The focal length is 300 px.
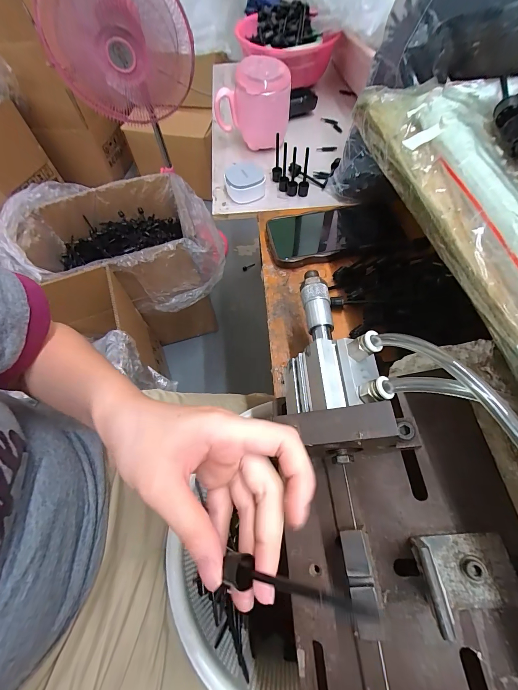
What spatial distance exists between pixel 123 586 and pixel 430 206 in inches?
19.01

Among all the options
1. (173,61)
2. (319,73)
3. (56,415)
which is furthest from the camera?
(173,61)

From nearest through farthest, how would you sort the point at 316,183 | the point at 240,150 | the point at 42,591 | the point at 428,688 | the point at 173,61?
the point at 428,688
the point at 42,591
the point at 316,183
the point at 240,150
the point at 173,61

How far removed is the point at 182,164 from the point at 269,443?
5.146 ft

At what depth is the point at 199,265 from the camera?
83.8 centimetres

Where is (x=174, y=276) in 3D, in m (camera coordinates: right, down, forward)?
(-0.244, -0.199, 0.856)

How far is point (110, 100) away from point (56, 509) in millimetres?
1006

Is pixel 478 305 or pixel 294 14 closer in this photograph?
pixel 478 305

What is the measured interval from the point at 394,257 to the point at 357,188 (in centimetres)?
12.4

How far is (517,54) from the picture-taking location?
0.26m

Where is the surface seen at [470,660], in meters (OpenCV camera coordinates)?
(0.116, 0.172, 0.161)

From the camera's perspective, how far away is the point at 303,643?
0.617ft

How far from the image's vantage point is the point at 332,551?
0.20 meters

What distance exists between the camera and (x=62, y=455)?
30.1 cm

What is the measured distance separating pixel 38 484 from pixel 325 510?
25.3 centimetres

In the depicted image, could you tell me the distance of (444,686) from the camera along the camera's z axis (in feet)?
0.53

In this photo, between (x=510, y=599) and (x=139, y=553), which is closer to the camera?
(x=510, y=599)

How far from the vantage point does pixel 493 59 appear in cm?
26.5

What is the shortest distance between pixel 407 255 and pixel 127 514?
0.46 meters

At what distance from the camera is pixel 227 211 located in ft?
1.37

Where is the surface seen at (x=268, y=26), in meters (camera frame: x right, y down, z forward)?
(0.016, -0.539, 0.499)

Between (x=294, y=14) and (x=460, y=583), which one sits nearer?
(x=460, y=583)

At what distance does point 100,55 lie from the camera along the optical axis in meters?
0.71
